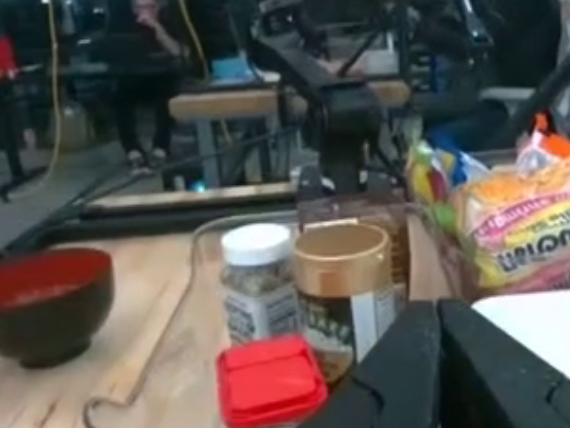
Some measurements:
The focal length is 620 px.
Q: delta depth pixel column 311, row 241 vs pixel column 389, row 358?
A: 12.1 inches
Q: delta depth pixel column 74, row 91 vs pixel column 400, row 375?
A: 175.4 inches
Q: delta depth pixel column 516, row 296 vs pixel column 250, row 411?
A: 2.1 inches
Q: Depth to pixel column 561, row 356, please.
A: 13.0 inches
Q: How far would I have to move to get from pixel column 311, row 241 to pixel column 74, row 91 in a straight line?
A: 176.0 inches
